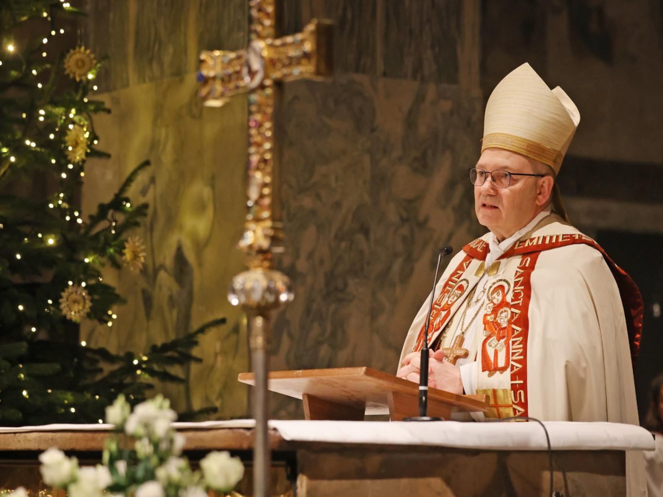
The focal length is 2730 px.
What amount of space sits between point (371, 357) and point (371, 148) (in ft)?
3.54

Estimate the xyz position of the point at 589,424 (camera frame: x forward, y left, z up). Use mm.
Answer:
(6812, -643, -440)

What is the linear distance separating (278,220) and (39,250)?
20.6 feet

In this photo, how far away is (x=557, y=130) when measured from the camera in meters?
8.96

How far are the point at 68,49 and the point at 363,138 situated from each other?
2.29m

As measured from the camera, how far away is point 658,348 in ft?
56.6

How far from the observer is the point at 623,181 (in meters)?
16.9

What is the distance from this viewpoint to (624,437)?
6805 mm

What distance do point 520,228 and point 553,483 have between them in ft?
7.89

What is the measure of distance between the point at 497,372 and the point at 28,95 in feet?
13.8

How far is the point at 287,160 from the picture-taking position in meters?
13.5

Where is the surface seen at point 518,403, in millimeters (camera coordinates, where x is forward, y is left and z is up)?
(8045, -551, -457)

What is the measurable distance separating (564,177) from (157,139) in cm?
315

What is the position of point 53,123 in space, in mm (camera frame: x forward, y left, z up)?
(11785, 1204, 542)

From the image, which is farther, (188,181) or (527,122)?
(188,181)

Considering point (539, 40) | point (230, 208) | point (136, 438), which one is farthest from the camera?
point (539, 40)

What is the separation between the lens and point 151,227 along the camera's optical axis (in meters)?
14.5

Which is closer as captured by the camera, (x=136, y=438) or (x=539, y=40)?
(x=136, y=438)

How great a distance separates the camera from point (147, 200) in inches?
575

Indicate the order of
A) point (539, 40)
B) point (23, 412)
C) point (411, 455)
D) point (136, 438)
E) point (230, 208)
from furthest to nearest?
point (539, 40) → point (230, 208) → point (23, 412) → point (411, 455) → point (136, 438)

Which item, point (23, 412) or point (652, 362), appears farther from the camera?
point (652, 362)

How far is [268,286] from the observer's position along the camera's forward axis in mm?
5022

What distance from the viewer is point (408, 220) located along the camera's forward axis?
1418cm
